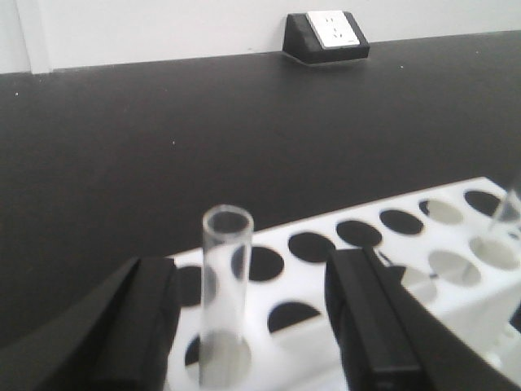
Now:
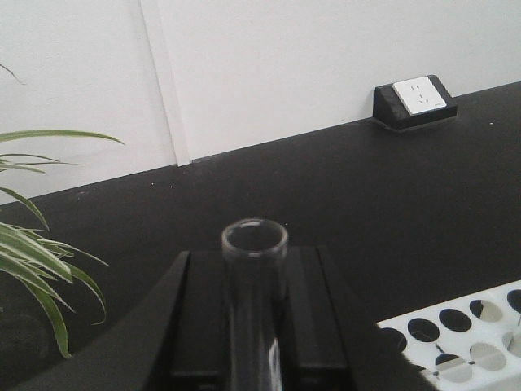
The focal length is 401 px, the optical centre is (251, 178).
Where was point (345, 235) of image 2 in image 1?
[247, 157]
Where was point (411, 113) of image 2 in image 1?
[324, 46]
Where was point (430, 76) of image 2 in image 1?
[345, 12]
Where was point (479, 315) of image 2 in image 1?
[432, 217]
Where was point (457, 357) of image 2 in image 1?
[412, 269]
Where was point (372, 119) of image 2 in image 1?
[281, 52]
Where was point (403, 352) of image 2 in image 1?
hidden
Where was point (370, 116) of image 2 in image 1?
[280, 49]
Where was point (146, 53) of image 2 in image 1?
out of view
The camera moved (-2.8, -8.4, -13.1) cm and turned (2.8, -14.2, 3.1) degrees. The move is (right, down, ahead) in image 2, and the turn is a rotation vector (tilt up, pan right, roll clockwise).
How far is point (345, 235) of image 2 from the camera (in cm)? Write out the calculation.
Match in image 1: (247, 157)
Lens distortion: small
Without the rotation = (247, 157) rotated by (-2.8, 14.2, -3.1) degrees = (347, 174)
Disparity in y = 174 - 235 = -61 px
Pixels from centre = 174 - 178 = -4 px
Depth = (focal length · move down - pixels from centre · move ahead) / disparity = (401 · (-8.4) - (-4) · (-13.1)) / (-61) = (-3368.4 - 52.4) / (-61) = -3420.8 / (-61) = 56.1 cm
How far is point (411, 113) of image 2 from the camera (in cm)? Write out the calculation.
Match in image 1: (324, 46)
Lens distortion: small
Without the rotation = (324, 46) rotated by (-2.8, 14.2, -3.1) degrees = (424, 51)
Disparity in y = 51 - 113 = -62 px
Pixels from centre = 51 - 178 = -127 px
Depth = (focal length · move down - pixels from centre · move ahead) / disparity = (401 · (-8.4) - (-127) · (-13.1)) / (-62) = (-3368.4 - 1663.7) / (-62) = -5032.1 / (-62) = 81.2 cm
